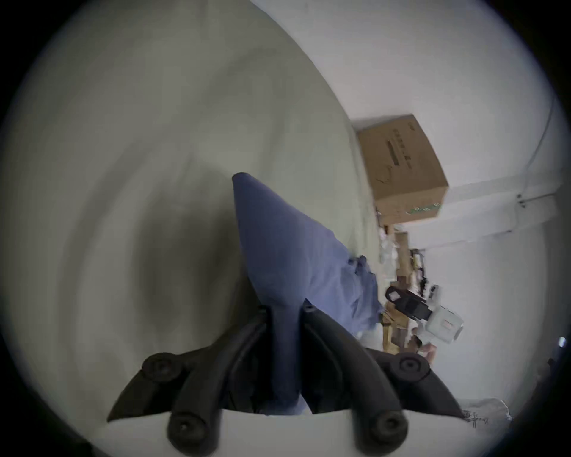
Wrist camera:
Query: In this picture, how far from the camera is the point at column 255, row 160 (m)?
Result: 0.154
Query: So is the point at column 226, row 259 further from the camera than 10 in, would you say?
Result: no
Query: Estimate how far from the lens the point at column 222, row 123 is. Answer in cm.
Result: 12.7
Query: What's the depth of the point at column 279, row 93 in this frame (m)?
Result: 0.216
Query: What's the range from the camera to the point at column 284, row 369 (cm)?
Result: 7.0
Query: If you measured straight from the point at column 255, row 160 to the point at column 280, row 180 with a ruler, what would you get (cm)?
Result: 3.7
